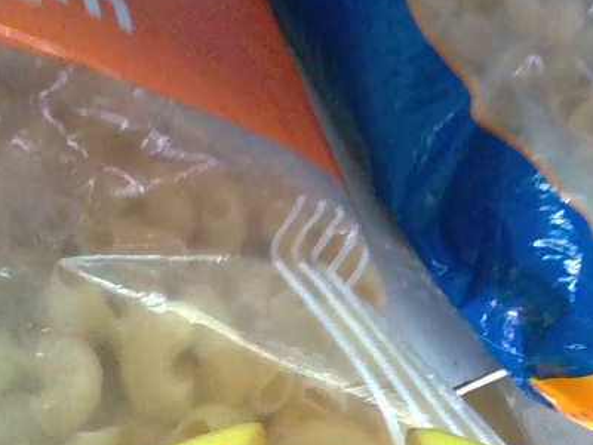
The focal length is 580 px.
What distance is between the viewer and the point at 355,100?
18.5 cm

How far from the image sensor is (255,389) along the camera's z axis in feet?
0.37

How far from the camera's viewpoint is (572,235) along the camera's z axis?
5.61 inches

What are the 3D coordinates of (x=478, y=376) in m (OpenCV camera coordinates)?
(0.051, 0.043, 0.159)

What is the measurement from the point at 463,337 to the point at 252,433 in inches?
3.82

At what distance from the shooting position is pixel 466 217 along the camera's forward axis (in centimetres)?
15.9

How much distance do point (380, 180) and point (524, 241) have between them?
4.9 cm

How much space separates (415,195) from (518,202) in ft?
0.10

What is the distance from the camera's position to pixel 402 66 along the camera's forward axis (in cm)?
17.8

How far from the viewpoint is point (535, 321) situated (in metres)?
0.13

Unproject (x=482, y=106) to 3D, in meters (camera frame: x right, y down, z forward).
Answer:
(0.056, -0.035, 0.172)

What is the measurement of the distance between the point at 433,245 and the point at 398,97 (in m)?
0.05

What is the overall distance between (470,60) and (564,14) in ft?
0.13

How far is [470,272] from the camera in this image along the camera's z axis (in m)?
0.15

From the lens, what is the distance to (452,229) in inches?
6.35

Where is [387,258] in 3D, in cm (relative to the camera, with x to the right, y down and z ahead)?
(2.8, 1.1, 17.4)

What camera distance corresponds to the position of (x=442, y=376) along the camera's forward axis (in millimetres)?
156
